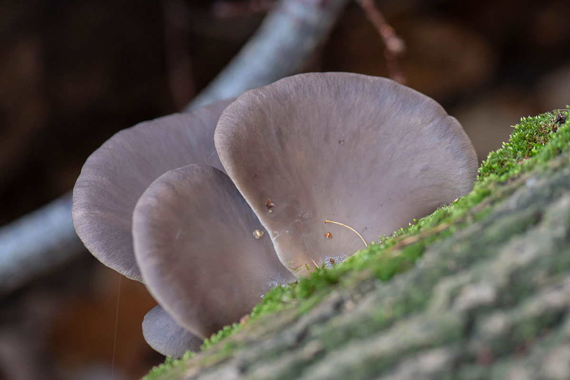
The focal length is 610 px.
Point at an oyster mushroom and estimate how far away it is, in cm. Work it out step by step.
Location: (264, 192)
Endpoints: (93, 252), (458, 124)
Span in pixels = sqrt((458 - 93)^2 + (252 - 124)^2) = 387 px
True span ≈ 11.5 cm
Depth = focal length * true span / span in pixels = 610 * 11.5 / 387 = 18.1 cm
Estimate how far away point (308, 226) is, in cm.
18.1
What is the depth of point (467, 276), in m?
0.131
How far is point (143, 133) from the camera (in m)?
0.201
